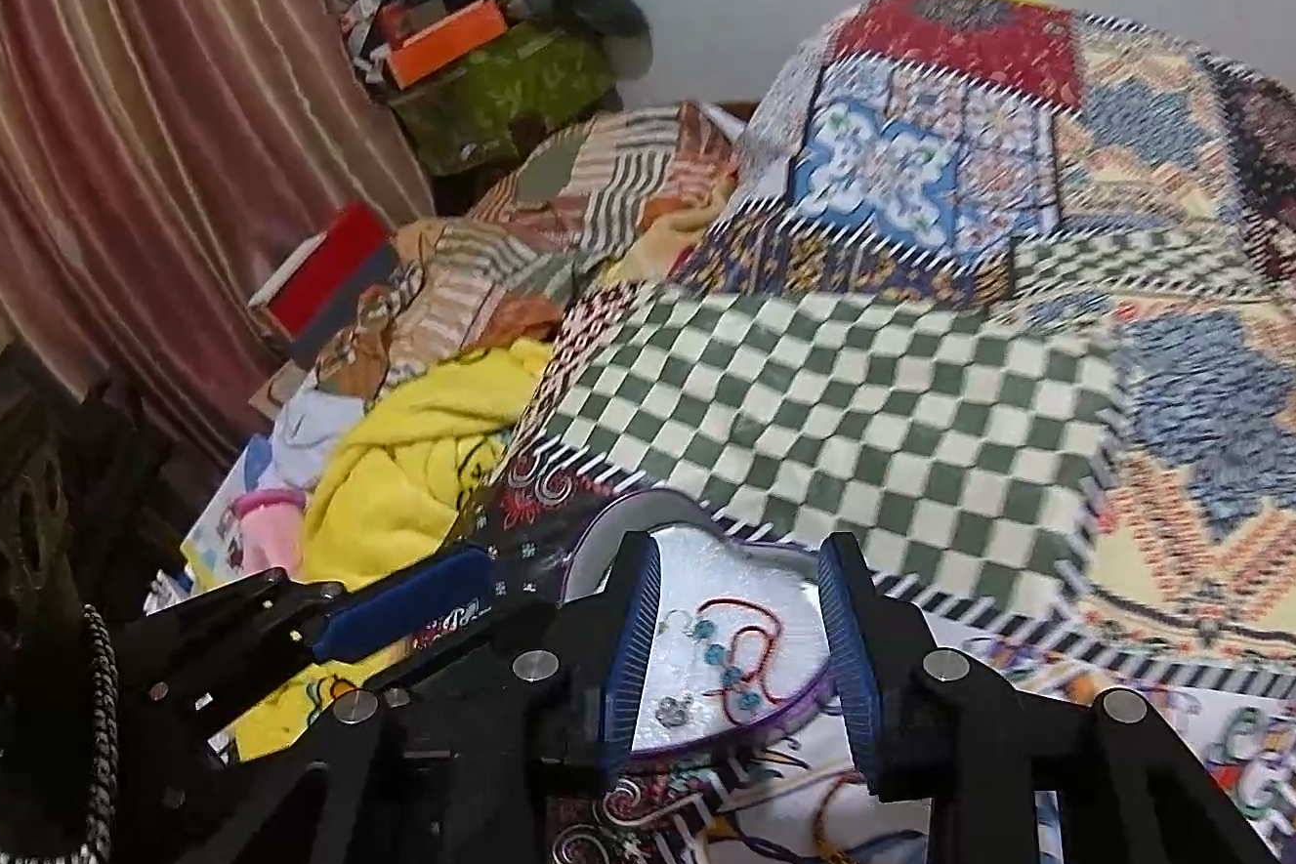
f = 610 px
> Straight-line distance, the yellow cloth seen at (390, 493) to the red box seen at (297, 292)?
The straight-line distance between the yellow cloth seen at (390, 493) and the red box seen at (297, 292) is 74.7cm.
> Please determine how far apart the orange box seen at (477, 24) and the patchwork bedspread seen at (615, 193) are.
The 3D distance between the orange box seen at (477, 24) and the patchwork bedspread seen at (615, 193) comes to 70.9cm.
